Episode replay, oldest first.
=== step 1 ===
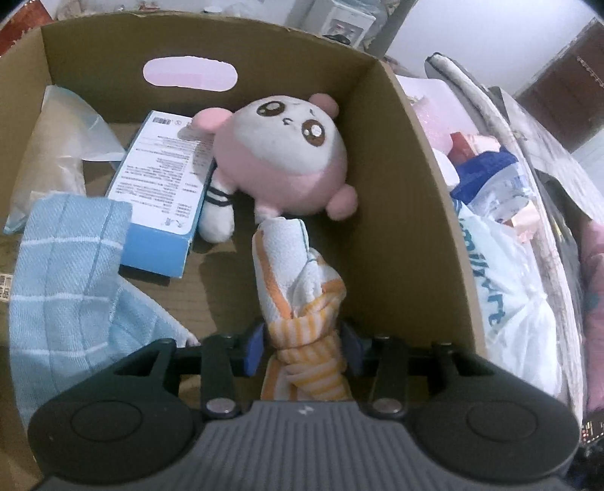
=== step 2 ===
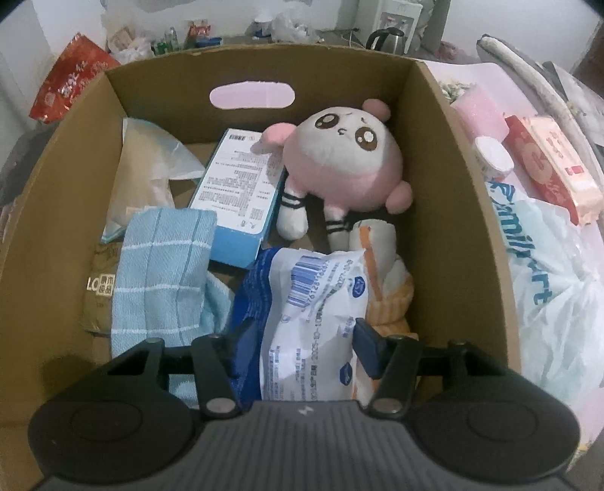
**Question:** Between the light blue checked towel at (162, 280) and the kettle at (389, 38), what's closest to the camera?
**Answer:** the light blue checked towel

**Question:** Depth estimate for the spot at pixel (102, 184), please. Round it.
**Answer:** approx. 20 centimetres

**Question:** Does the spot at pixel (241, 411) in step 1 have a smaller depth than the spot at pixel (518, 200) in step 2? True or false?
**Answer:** true

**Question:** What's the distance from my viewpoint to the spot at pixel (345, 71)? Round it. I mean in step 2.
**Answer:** approx. 19 centimetres

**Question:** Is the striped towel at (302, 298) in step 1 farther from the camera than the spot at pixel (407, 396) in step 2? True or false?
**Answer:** true

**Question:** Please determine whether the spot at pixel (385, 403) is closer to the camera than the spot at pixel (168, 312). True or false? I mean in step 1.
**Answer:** true

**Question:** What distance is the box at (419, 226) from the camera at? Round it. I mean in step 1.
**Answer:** approx. 13 centimetres

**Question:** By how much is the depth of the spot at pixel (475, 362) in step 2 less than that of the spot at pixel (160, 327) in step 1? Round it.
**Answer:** 7 centimetres

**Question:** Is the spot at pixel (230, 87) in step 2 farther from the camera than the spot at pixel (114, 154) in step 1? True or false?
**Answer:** true

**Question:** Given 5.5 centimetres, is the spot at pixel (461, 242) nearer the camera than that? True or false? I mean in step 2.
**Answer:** false

